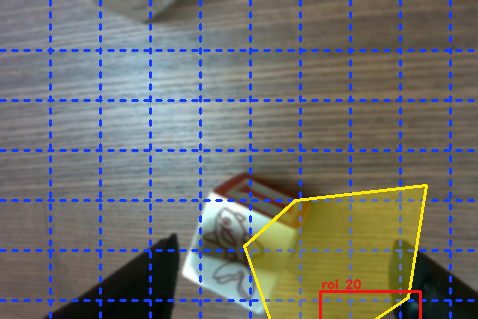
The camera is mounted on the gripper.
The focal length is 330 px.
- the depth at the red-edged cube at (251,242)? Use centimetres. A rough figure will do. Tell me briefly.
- 10 centimetres.
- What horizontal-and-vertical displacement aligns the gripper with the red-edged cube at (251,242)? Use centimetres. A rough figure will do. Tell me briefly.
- Go 1 centimetre left and 0 centimetres up.
